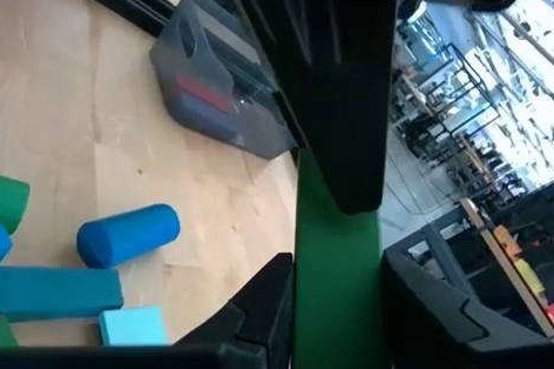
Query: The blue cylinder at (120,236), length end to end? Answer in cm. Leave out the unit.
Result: 6.6
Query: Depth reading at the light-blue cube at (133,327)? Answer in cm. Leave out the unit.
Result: 21.4
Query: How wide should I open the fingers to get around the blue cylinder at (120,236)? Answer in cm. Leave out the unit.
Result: 2.9
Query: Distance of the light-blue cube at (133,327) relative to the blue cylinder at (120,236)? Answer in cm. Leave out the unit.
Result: 5.4
